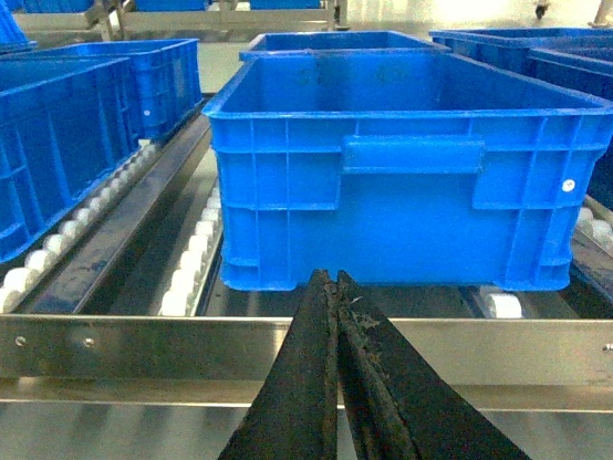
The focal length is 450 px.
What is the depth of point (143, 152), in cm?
83.1
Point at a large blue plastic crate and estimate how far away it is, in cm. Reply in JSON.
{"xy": [501, 48], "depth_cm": 79.6}
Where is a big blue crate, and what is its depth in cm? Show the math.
Pixel: (407, 167)
Edges: (219, 169), (591, 170)
Size in the image = sqrt((591 - 219)**2 + (170 - 169)**2) = 372 px
Real size ~ 30.0 cm
Distance = focal length * real size / size in the image = 450 * 30.0 / 372 = 36.3 cm
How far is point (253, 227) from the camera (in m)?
0.39
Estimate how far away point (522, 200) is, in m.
0.36
